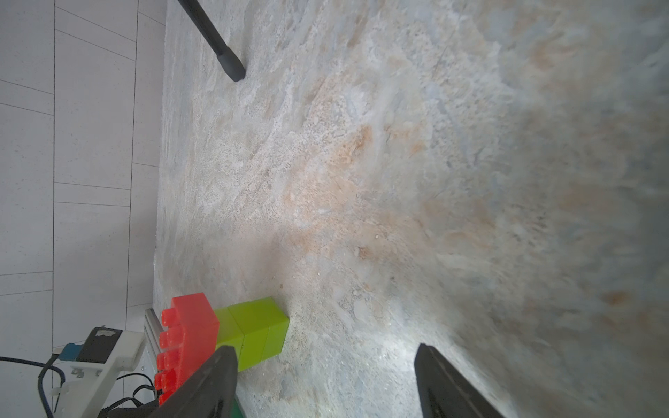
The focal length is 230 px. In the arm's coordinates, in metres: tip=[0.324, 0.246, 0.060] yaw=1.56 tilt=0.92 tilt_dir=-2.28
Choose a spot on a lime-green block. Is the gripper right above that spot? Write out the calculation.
Lime-green block: at (231, 335)
Going straight down, the gripper lands at: (386, 326)
Error right in the image ≈ -0.094 m
Error up in the image ≈ -0.018 m
Image right, in the arm's axes = (cos(yaw), sin(yaw)) = (cos(1.56), sin(1.56)) = (0.011, 1.000)
Image up, in the arm's axes = (-sin(yaw), cos(yaw)) = (-1.000, 0.011)
Move = error right * image right + error up * image up = -0.094 * (0.011, 1.000) + (-0.018) * (-1.000, 0.011) = (0.017, -0.094) m
Target = tip + move = (0.324, 0.246) + (0.017, -0.094) = (0.341, 0.152) m
Distance to move = sqrt(0.017^2 + (-0.094)^2) = 0.096 m
Lined up (within 0.02 m)? 0.096 >= 0.02, so no
